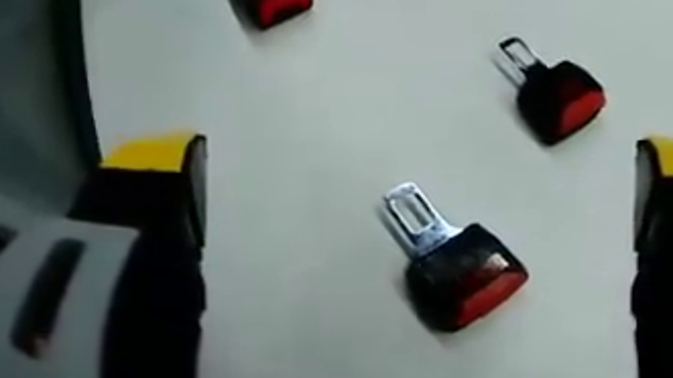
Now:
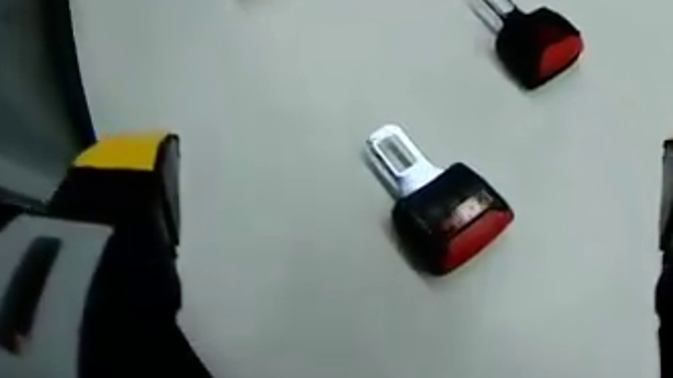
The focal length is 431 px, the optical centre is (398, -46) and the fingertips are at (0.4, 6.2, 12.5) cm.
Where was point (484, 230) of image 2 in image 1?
[498, 290]
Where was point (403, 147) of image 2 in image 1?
[420, 206]
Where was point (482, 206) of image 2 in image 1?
[497, 267]
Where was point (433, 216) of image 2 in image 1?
[447, 275]
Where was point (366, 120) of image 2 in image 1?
[385, 176]
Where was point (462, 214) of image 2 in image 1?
[477, 274]
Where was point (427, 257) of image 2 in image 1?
[440, 315]
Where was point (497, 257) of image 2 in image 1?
[510, 316]
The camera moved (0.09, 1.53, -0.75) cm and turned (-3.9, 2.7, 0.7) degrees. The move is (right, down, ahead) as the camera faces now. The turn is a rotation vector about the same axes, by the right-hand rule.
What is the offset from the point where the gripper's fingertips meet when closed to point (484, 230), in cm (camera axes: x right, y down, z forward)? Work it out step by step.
In image 1: (498, 290)
Lens distortion: too large to triangulate
Depth ≈ 17.1 cm
Right of the camera ≈ 4.1 cm
Down from the camera ≈ 13.1 cm
From the fingertips = (right, down, depth) - fingertips = (4.1, 13.1, 17.1) - (0.4, 6.2, 12.5) = (3.7, 6.9, 4.6) cm
Between the fingers? no
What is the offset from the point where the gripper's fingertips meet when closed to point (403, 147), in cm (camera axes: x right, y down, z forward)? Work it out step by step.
In image 1: (420, 206)
Lens distortion: too large to triangulate
Depth ≈ 23.2 cm
Right of the camera ≈ 0.3 cm
Down from the camera ≈ 11.1 cm
From the fingertips = (right, down, depth) - fingertips = (0.3, 11.1, 23.2) - (0.4, 6.2, 12.5) = (-0.1, 4.9, 10.7) cm
Between the fingers? no
